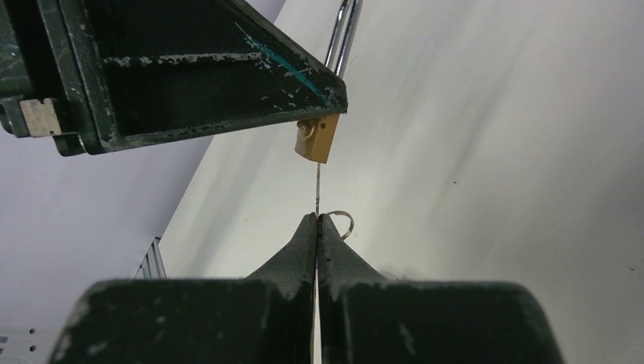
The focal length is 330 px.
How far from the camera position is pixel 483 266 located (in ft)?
0.723

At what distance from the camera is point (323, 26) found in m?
0.511

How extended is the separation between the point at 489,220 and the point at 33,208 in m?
0.740

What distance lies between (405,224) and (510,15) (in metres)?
0.197

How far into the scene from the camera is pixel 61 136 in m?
0.092

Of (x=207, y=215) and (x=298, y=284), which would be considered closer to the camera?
(x=298, y=284)

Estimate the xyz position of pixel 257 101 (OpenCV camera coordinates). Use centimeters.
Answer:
(-2.3, -2.9, 11.9)

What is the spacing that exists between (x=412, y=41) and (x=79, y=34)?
0.331 m

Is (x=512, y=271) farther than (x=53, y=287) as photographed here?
No

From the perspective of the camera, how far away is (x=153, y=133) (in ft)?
0.334

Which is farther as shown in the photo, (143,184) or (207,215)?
(143,184)

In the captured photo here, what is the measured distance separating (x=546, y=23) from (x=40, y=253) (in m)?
0.847

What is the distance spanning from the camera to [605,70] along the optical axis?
8.22 inches

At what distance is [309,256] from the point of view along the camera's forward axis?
9.4cm

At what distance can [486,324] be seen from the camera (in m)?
0.031

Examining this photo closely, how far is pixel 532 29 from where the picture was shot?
0.836 feet

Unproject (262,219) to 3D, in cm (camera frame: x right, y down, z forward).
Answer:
(-7.7, 4.8, 43.8)

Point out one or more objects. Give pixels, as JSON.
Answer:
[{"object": "key", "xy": [317, 185]}]
